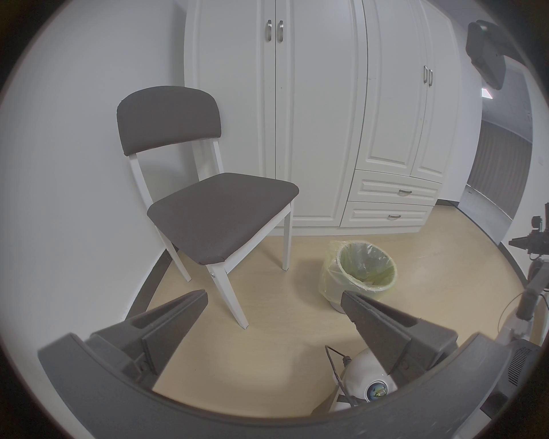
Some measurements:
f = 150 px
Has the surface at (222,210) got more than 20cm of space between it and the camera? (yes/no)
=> Yes
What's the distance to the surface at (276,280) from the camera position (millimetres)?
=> Around 669mm
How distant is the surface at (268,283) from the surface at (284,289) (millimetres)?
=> Around 80mm
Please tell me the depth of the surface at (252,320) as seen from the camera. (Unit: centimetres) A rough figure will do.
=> Around 51cm
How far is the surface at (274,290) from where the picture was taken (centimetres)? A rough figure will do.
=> Around 63cm
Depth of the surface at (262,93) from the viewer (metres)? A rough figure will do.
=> Around 0.49m
